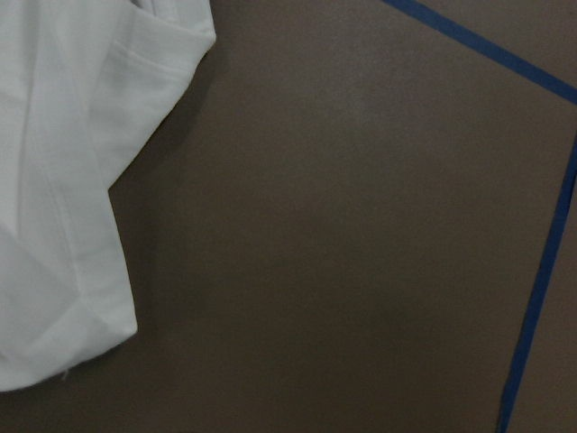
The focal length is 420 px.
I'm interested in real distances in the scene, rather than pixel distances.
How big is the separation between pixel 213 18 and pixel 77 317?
0.520ft

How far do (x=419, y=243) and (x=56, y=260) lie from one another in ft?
0.602

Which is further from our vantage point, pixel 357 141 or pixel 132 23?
pixel 357 141

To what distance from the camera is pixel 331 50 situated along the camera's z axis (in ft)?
0.745

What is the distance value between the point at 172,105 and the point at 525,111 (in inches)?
8.22

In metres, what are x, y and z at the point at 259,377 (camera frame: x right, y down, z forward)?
(-0.015, 0.081, 0.208)

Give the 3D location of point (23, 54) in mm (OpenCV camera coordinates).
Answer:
(-120, -73, 187)

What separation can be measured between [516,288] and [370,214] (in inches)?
4.03

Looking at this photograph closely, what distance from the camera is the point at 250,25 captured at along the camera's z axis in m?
0.217

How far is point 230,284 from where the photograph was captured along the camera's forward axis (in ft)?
0.679

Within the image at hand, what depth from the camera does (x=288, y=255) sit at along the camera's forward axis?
0.215 metres

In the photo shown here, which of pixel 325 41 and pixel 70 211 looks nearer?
pixel 70 211

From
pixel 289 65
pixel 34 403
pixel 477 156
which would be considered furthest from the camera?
pixel 477 156

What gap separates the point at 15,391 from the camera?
0.596 feet

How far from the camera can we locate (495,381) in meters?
0.241

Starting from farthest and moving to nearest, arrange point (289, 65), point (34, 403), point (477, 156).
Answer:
1. point (477, 156)
2. point (289, 65)
3. point (34, 403)

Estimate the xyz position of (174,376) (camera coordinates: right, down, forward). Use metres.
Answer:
(-0.055, 0.077, 0.198)

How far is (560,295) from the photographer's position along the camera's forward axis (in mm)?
255

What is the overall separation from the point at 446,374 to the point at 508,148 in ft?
0.453

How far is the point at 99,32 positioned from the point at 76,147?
2.17 inches

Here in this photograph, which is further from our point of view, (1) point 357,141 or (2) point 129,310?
(1) point 357,141

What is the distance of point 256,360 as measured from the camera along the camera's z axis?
20.8cm

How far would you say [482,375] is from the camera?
0.239 metres
